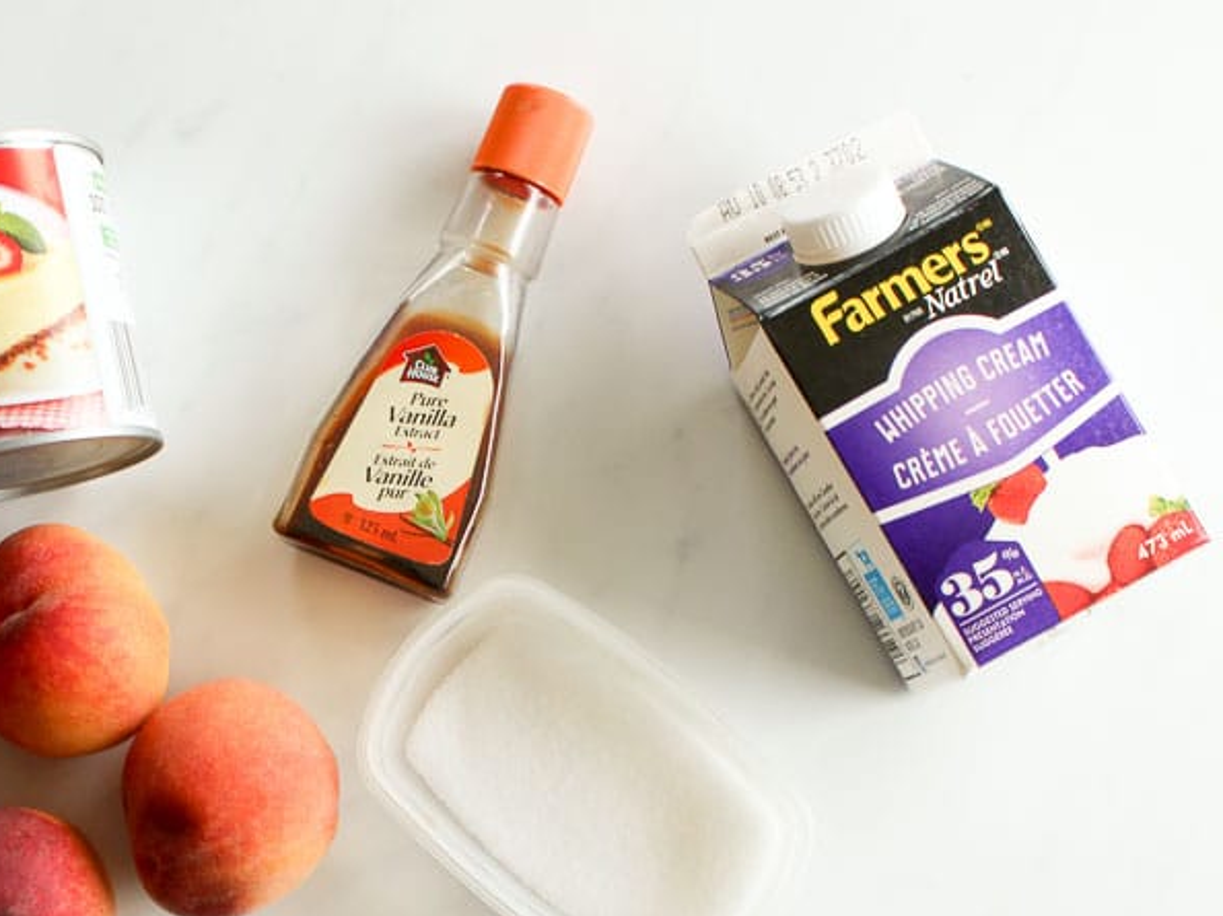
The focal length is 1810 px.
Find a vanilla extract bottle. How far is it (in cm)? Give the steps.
Location: (439, 369)
Edge pixels: (357, 567), (554, 93)
Size in pixels = sqrt((554 - 357)^2 + (567 - 93)^2) = 513 px
True size: about 14.2 cm
Depth = focal length * true size / size in pixels = 1810 * 14.2 / 513 = 50.1 cm
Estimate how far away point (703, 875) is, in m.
0.506
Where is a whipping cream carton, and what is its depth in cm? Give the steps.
Location: (933, 402)
Edge pixels: (789, 167), (1069, 616)
Size in pixels = sqrt((1069 - 789)^2 + (616 - 167)^2) = 529 px
True size: about 13.5 cm
Depth = focal length * true size / size in pixels = 1810 * 13.5 / 529 = 46.2 cm
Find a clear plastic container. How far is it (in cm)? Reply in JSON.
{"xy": [575, 787], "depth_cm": 51.2}
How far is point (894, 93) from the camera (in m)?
0.536
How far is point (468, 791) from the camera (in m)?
0.510
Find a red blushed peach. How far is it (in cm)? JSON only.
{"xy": [227, 799], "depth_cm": 45.7}
